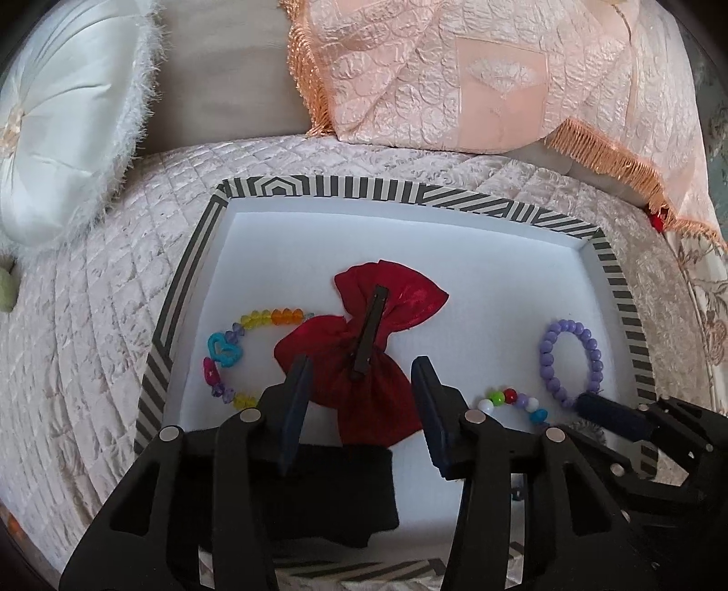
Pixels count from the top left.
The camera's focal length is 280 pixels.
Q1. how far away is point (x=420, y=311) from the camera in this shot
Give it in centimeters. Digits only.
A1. 16.1

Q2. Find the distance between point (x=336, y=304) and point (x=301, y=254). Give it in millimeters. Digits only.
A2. 45

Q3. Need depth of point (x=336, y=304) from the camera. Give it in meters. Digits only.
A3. 0.170

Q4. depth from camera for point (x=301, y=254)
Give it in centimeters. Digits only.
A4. 18.7

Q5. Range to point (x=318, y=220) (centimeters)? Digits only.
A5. 20.1

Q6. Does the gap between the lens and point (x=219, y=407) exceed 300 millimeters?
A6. No

